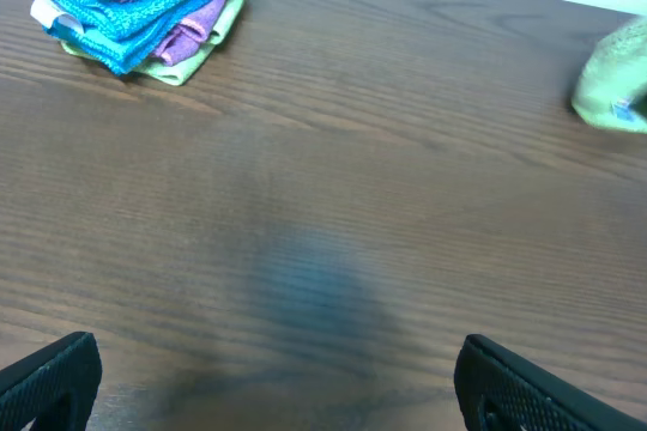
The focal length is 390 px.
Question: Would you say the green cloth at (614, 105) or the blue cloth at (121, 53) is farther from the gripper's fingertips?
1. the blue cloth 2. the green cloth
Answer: 2. the green cloth

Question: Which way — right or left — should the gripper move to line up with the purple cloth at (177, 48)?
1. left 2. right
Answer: 1. left

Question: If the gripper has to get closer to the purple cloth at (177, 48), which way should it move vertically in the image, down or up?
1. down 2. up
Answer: 2. up

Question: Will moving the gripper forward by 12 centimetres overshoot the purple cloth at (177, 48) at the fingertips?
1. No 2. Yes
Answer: 1. No

